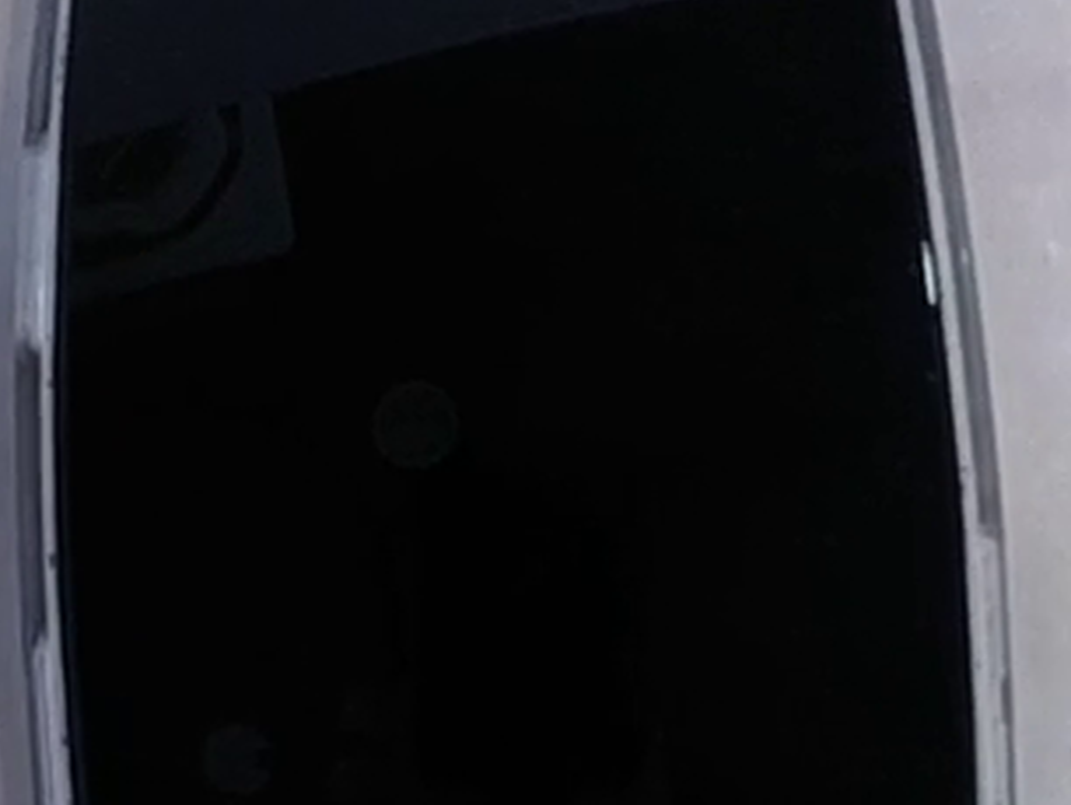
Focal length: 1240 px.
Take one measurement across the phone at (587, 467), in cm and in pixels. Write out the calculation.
True span ≈ 8.2 cm
Opposite edges: (28, 489), (990, 452)
Span in pixels = √((990 − 28)² + (489 − 452)²) = 963 px
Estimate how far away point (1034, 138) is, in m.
0.10
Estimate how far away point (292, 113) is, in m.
0.10
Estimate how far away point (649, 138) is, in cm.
10.1
